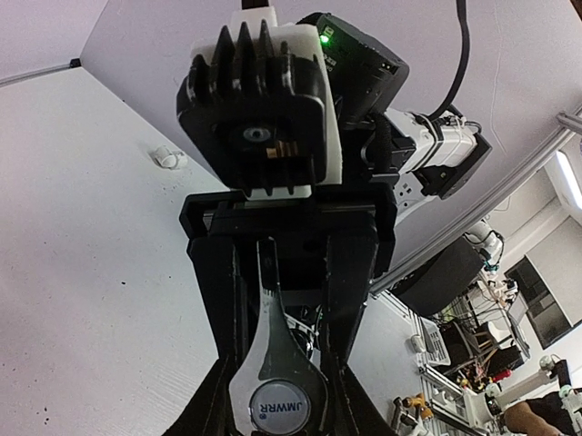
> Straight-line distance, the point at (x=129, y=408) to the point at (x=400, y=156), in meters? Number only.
0.392
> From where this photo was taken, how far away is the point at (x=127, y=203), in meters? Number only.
0.486
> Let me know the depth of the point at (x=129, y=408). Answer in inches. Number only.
11.0
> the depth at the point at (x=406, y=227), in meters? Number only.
0.757
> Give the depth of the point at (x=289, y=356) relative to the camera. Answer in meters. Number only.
0.090
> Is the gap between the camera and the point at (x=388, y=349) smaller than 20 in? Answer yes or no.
No.
